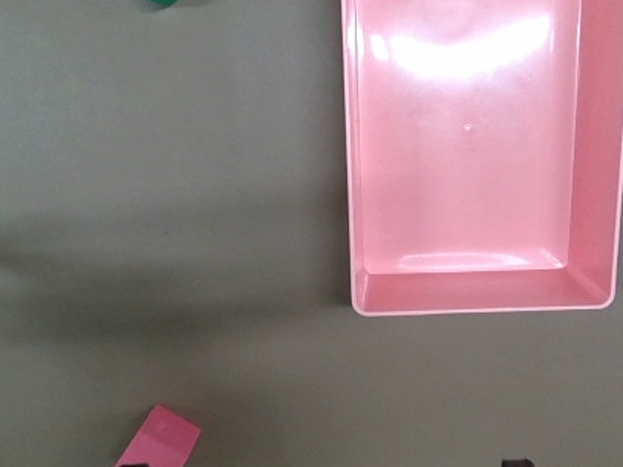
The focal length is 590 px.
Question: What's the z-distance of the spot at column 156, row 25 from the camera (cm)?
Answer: Somewhere near 59.6 centimeters.

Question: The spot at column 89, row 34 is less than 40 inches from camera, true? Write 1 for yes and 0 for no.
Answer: 1

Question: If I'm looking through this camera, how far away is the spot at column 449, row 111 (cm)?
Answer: Roughly 58.5 centimeters.

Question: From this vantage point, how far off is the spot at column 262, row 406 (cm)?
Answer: The camera is 67.9 centimeters from the spot at column 262, row 406.

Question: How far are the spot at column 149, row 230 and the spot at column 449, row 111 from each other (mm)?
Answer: Around 335 millimeters, point to point.

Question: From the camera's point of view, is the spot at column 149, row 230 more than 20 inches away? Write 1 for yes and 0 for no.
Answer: 1

